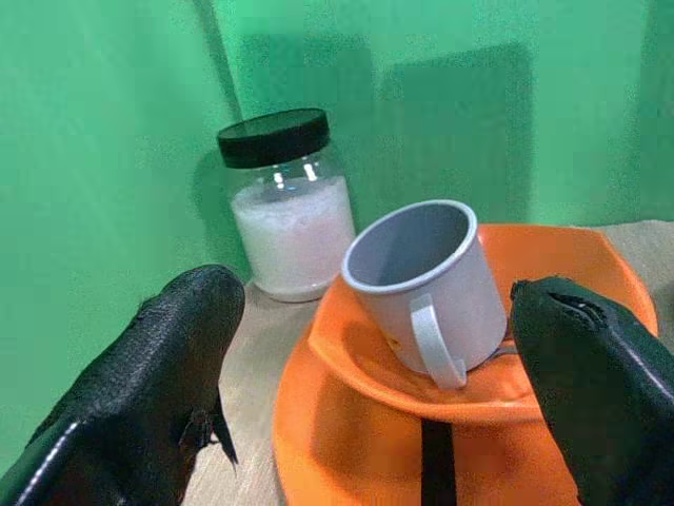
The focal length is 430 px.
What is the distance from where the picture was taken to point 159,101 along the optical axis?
1.150ft

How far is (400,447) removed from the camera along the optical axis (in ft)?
0.774

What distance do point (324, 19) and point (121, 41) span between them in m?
0.161

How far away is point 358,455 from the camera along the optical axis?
0.236 meters

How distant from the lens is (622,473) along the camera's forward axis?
6.4cm

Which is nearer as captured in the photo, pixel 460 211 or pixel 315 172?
pixel 460 211

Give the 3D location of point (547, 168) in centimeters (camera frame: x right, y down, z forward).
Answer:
(18.6, -7.6, 38.1)

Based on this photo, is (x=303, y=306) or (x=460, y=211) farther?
(x=303, y=306)

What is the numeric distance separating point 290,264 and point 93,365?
0.994 feet

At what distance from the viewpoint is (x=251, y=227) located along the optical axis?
0.354 meters

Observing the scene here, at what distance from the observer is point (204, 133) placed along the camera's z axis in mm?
392

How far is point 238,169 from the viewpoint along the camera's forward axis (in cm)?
33.2

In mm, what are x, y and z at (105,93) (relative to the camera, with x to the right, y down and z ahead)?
(-168, -115, 307)

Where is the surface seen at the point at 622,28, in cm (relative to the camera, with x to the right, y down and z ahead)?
(21.6, -17.0, 32.4)

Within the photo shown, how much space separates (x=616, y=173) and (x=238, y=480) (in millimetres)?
382

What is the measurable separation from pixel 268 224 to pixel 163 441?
0.293m

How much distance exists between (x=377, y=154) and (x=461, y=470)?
0.904 feet

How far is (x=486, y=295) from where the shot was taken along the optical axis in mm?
235

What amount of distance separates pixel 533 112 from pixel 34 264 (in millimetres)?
384

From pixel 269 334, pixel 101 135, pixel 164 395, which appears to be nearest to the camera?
pixel 164 395

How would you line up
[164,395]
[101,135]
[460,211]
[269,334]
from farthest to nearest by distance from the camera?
[269,334] > [101,135] > [460,211] > [164,395]

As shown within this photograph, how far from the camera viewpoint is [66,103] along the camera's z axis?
280mm

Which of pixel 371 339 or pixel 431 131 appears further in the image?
pixel 431 131
